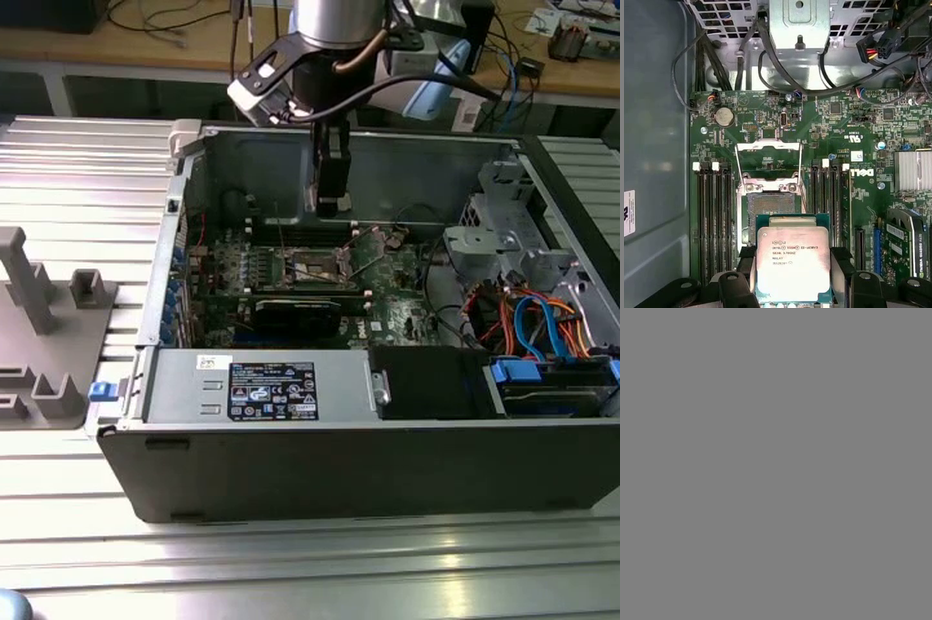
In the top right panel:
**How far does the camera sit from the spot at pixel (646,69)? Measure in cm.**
19.4 cm

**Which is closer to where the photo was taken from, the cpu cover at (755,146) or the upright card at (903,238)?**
The upright card

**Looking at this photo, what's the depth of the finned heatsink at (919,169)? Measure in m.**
0.267 m

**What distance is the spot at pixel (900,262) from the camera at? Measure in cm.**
21.9 cm

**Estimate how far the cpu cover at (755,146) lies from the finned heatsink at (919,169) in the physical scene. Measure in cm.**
17.7 cm

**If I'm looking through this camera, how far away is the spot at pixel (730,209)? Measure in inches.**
10.9 in

